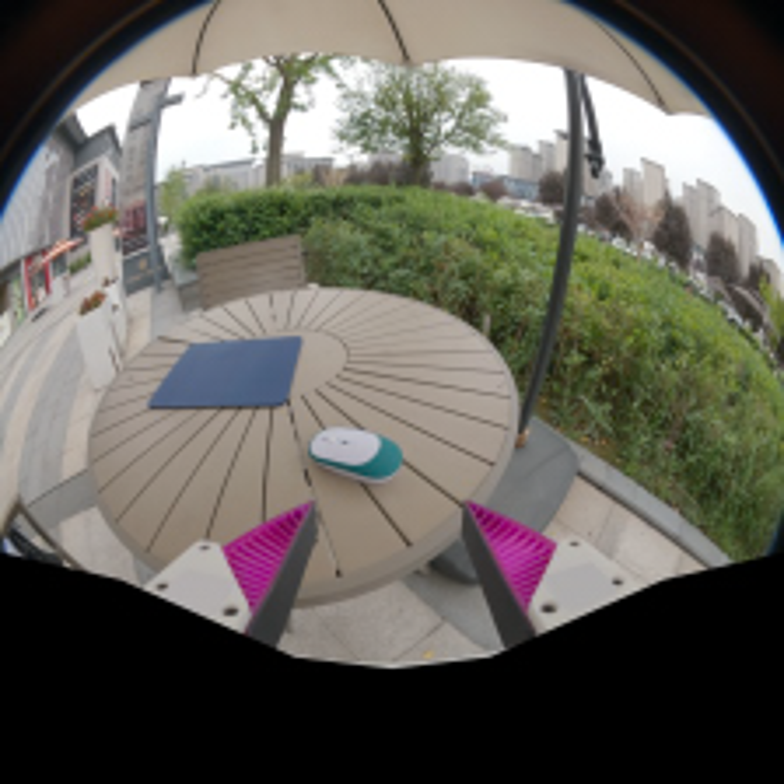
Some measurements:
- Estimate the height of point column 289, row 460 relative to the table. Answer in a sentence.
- It's 0 mm up.
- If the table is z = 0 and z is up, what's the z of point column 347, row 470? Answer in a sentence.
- It's 15 mm up.
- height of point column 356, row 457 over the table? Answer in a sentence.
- Its height is 26 mm.
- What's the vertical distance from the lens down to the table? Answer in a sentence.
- It's 267 mm up.
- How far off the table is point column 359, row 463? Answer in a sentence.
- It's 25 mm up.
